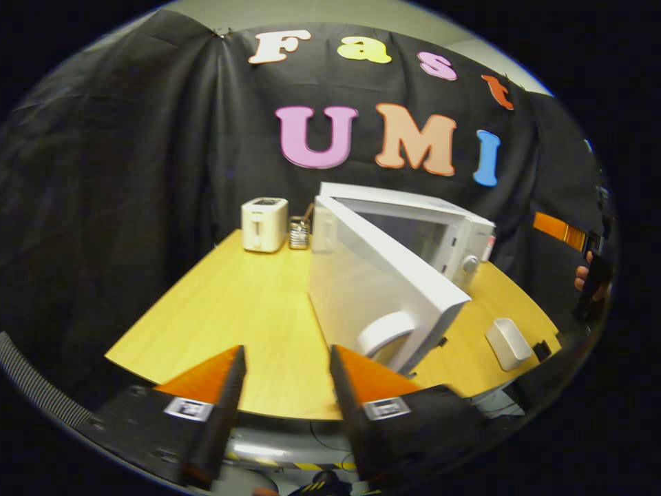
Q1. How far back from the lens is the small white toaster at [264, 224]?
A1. 61.0cm.

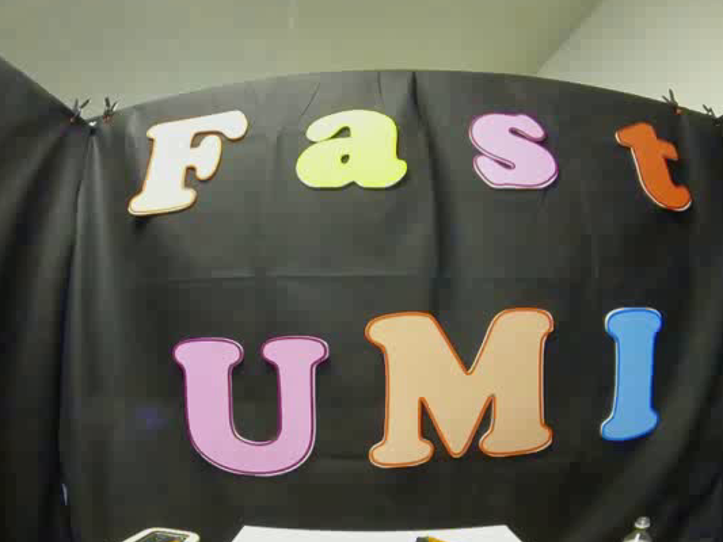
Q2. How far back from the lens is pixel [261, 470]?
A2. 68.5cm.

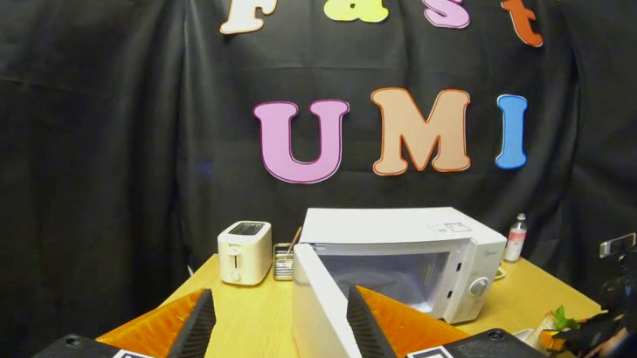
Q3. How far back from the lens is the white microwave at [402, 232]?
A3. 51.2cm.

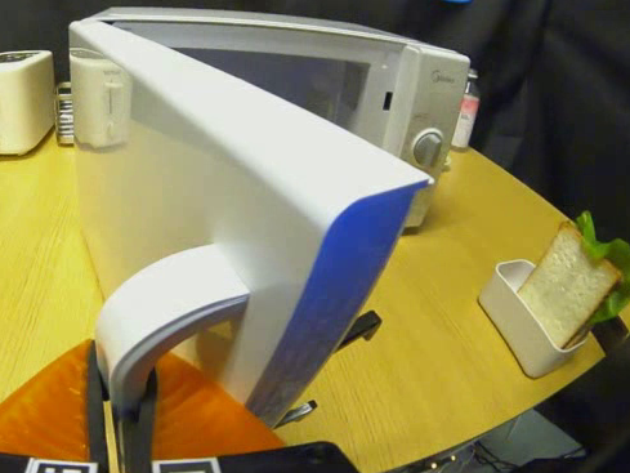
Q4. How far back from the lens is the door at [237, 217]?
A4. 10.5cm.

